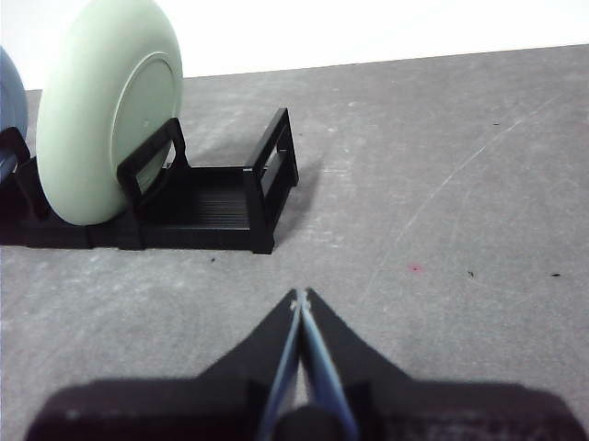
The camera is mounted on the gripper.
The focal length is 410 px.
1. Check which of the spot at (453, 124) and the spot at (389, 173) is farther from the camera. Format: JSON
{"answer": "spot at (453, 124)"}
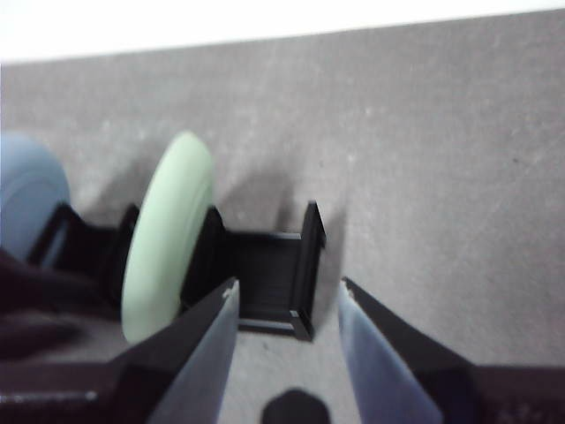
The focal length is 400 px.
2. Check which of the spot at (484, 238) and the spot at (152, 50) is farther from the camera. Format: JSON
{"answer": "spot at (152, 50)"}
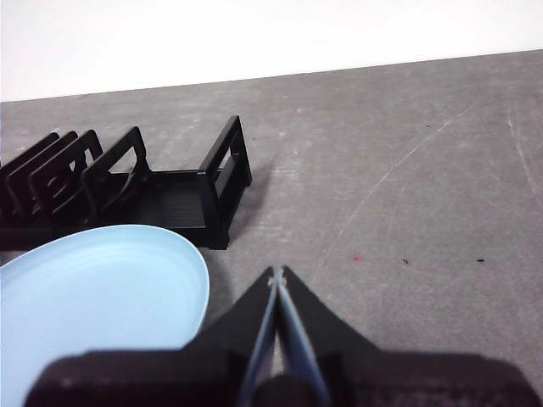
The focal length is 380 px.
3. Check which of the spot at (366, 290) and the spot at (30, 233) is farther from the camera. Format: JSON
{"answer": "spot at (30, 233)"}
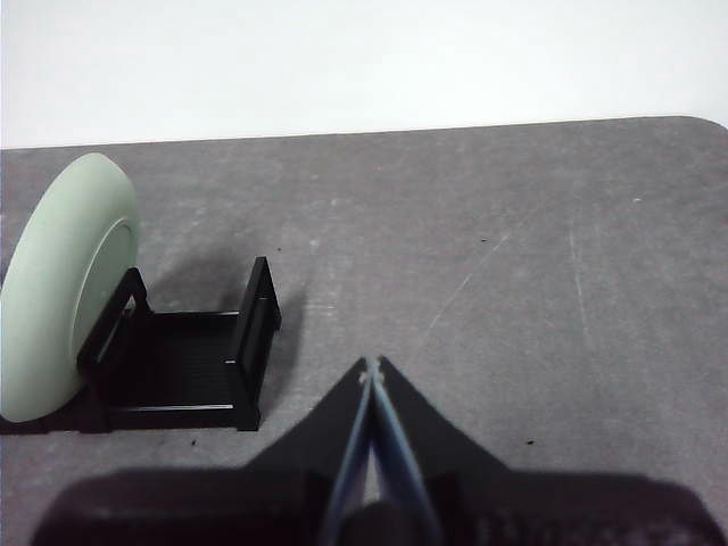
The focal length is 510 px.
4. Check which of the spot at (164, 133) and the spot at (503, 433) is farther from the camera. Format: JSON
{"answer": "spot at (164, 133)"}
